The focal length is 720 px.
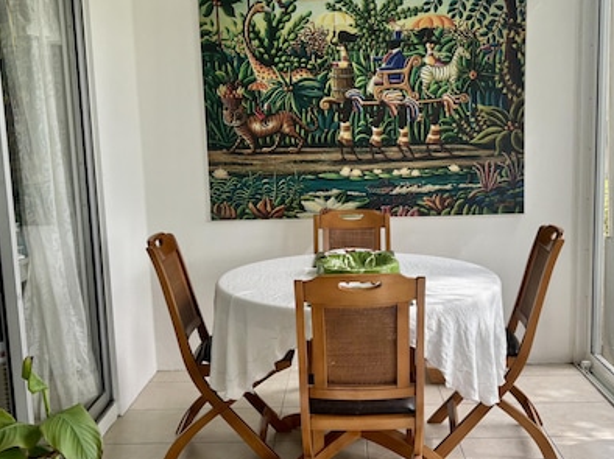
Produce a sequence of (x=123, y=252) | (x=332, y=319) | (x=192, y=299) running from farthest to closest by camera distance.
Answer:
(x=123, y=252), (x=192, y=299), (x=332, y=319)

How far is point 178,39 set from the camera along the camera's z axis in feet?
13.5

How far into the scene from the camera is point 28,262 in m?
2.85

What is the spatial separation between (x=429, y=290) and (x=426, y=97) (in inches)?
62.0

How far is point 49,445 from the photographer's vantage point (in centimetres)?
126

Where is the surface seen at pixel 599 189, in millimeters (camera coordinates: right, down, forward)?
(1638, -227, 3966)

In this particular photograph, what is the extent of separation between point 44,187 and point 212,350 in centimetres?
97

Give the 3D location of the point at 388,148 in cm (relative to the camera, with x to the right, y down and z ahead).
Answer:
(47, -46, 413)

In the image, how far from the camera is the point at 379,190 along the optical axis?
4.16 meters

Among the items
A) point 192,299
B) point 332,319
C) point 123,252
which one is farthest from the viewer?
point 123,252

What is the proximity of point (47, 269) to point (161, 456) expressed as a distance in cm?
98

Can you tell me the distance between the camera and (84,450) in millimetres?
1186

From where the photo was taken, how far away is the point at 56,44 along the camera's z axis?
321 centimetres

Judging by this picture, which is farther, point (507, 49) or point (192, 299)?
point (507, 49)

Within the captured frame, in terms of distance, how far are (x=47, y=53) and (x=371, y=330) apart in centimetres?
183

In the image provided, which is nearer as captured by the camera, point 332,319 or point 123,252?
point 332,319

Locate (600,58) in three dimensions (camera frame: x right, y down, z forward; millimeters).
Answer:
(1624, -947, 3927)

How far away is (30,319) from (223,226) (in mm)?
1574

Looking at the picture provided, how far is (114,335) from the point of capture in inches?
145

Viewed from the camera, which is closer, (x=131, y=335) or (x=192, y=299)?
(x=192, y=299)

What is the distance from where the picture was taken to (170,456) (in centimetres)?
310

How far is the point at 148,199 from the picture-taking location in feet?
14.0

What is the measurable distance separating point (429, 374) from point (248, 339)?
1653 mm
